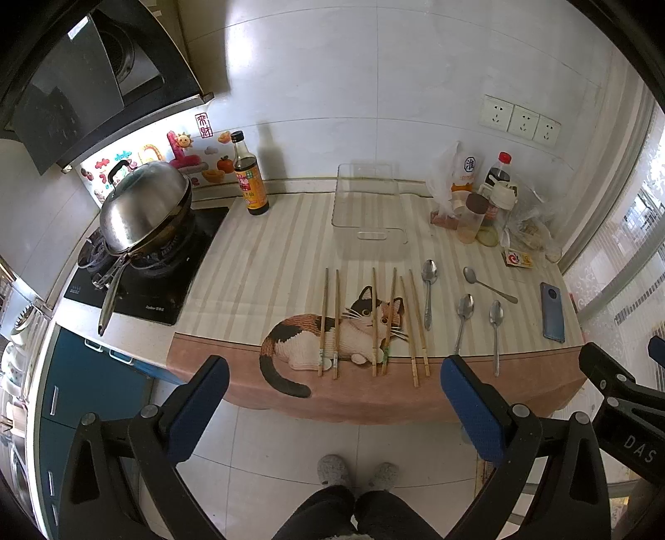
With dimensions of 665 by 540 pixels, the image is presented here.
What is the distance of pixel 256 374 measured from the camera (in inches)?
16.41

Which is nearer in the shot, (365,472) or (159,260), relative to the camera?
(159,260)

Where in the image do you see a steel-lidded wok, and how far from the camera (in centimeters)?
(145, 207), 45.3 centimeters

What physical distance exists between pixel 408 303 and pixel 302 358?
228 millimetres

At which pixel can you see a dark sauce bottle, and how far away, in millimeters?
[249,176], 568 millimeters

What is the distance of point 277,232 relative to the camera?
2.032 ft

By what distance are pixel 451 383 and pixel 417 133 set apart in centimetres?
62.2

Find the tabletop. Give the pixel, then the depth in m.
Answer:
[257, 257], 0.576 m

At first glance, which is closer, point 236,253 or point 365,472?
point 236,253

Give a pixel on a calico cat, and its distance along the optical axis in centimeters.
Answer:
(332, 332), 45.7 centimeters

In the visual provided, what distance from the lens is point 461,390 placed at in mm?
87

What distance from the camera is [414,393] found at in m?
0.383

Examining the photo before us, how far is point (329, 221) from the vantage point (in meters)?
0.630

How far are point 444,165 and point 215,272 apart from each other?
60.9cm

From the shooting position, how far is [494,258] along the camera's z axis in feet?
1.747

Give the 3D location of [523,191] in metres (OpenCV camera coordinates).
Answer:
(0.486, -0.233, 0.480)

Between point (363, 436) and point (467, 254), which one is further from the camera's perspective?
point (363, 436)

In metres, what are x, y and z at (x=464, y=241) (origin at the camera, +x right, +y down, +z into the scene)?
(0.326, -0.103, 0.563)

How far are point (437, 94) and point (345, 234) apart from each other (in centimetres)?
41.0

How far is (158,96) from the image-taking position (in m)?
0.383

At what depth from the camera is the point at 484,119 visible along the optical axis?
0.448 metres

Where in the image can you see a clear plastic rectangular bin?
(367,206)
